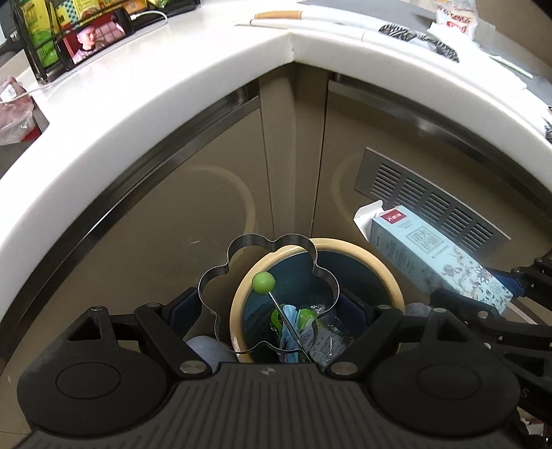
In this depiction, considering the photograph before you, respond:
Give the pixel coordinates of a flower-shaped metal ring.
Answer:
(237, 269)

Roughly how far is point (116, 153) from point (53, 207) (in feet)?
0.189

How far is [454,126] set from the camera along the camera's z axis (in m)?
0.190

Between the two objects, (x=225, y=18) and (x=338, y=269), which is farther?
(x=338, y=269)

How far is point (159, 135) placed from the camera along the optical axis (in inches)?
6.72

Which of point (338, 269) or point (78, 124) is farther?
point (338, 269)

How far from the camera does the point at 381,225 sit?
0.188m

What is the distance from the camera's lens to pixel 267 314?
0.548m

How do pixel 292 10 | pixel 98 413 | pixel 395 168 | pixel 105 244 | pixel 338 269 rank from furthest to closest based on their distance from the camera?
pixel 338 269
pixel 395 168
pixel 292 10
pixel 105 244
pixel 98 413

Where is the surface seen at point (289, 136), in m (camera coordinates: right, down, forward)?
(0.026, -0.134, 0.351)

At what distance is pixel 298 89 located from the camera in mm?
293

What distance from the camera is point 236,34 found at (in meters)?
0.218

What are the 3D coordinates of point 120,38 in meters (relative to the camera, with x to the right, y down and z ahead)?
(-0.305, -0.387, 0.337)

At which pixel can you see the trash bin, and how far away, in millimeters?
(375, 262), 419 millimeters

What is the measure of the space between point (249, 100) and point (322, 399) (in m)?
0.264

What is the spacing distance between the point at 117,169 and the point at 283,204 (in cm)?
32.6

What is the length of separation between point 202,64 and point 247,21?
133 millimetres

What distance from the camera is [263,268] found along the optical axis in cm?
42.5

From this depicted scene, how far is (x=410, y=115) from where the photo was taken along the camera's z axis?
0.725ft
